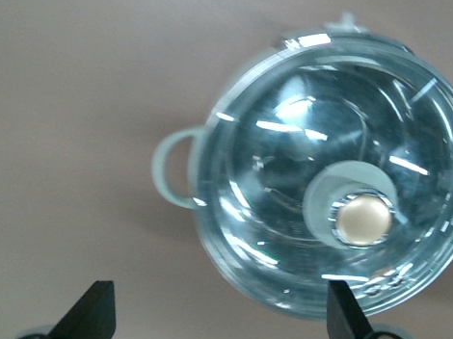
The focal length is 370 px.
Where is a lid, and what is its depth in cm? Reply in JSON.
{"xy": [384, 190], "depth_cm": 26.4}
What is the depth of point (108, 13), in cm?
39.7
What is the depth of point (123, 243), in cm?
46.2
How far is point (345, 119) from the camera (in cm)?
34.3
